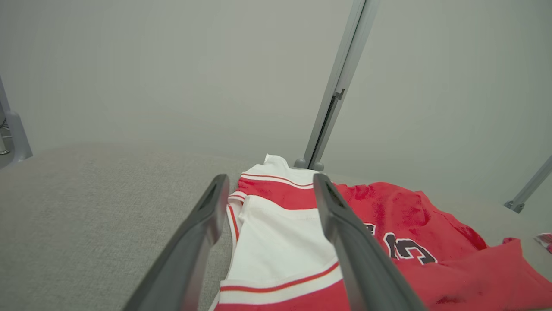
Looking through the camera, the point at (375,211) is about 31.5 cm away.
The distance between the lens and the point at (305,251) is 22.1 cm.
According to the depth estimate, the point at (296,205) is 29.3 cm from the camera.
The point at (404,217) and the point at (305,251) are 18.2 cm apart.
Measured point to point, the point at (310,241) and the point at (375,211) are 14.3 cm apart.
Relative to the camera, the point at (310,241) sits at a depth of 22.7 cm.
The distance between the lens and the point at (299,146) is 74.3 cm.
